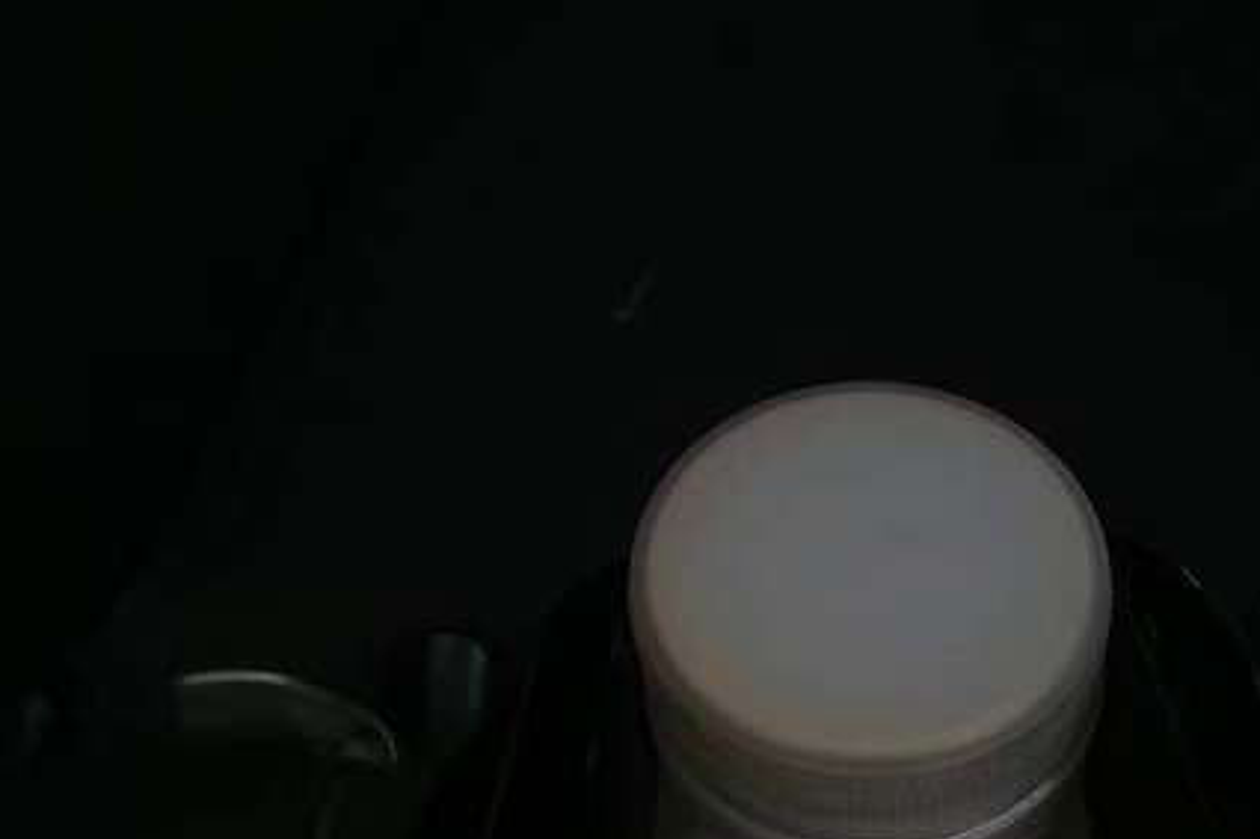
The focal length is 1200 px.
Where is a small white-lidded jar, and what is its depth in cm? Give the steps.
Pixel: (867, 603)
Edges: (653, 724), (1092, 724)
Span in the image = 1092 - 653 = 439 px
Physical span ≈ 2.9 cm
Distance from the camera = focal length * physical span / span in the image = 1200 * 2.9 / 439 = 7.9 cm
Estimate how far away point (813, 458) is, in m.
0.092
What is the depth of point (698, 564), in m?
0.085
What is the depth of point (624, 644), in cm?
8.7
